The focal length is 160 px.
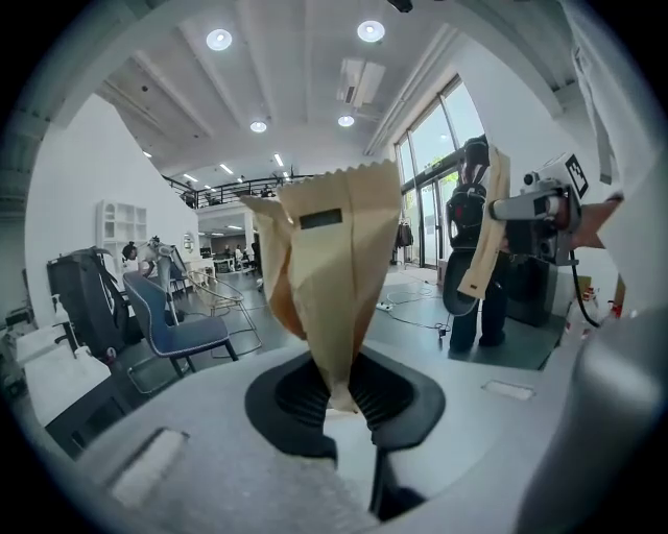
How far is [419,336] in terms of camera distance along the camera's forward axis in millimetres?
1262

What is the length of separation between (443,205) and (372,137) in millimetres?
4432

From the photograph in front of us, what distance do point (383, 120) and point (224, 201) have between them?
665.9cm

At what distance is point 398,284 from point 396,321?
1537mm

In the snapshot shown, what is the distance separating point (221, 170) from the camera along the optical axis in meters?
6.241

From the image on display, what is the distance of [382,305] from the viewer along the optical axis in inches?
79.03

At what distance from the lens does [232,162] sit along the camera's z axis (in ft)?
18.706

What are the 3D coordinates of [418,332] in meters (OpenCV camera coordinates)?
(0.787, 0.666, 1.329)

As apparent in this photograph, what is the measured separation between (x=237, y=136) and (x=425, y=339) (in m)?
8.348

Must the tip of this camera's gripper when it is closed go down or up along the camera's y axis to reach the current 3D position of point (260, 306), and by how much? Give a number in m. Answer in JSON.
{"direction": "down", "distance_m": 0.623}

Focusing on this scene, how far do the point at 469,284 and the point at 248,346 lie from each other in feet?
5.347

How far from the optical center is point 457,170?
257.3cm

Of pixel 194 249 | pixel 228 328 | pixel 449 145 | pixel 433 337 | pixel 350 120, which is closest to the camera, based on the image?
pixel 433 337

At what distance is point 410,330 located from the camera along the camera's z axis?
1.382m

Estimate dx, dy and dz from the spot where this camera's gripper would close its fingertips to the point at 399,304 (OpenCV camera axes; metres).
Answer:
(0.870, 0.518, 1.933)

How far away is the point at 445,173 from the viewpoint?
298.0cm

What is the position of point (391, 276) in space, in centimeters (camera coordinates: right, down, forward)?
(135.6, 34.0, 364.9)

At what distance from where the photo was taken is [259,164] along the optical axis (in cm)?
638.4

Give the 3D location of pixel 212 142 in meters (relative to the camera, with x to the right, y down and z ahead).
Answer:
(-5.140, -5.042, 4.537)

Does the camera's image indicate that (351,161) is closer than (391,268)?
No

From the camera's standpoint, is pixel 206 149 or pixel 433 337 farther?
pixel 206 149

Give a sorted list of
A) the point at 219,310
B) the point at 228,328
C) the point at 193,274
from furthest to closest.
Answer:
the point at 193,274, the point at 219,310, the point at 228,328

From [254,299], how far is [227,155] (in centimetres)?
650.2

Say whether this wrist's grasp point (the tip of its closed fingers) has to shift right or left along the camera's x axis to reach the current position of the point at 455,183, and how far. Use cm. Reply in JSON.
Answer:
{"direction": "right", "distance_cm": 267.0}

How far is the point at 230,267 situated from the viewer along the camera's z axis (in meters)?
7.781

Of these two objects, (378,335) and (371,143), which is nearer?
(378,335)

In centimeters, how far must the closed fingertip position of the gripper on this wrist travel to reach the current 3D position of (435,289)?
292.5
